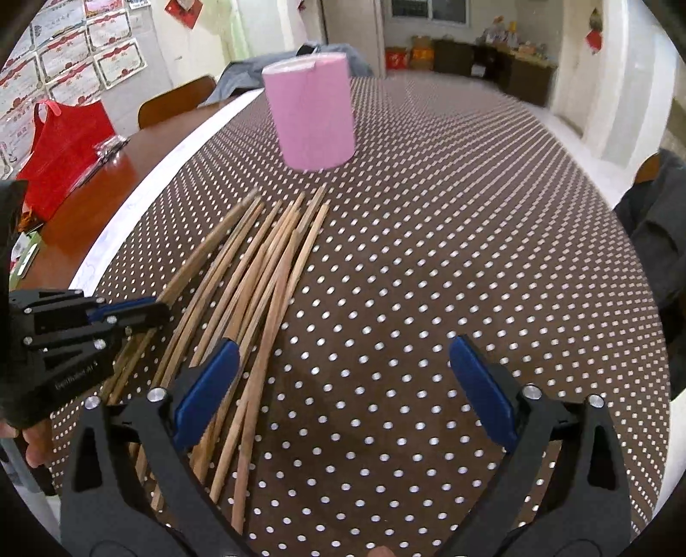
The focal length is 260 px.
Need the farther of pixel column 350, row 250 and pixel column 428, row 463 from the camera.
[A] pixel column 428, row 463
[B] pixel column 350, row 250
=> [B]
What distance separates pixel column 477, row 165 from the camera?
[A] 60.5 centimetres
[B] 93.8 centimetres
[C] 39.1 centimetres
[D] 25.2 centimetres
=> [D]
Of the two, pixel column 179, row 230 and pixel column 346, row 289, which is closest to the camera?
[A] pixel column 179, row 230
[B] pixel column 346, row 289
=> [B]
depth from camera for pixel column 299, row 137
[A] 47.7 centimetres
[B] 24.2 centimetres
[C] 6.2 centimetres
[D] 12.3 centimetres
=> [B]
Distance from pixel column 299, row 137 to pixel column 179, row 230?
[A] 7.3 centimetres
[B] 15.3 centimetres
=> [B]
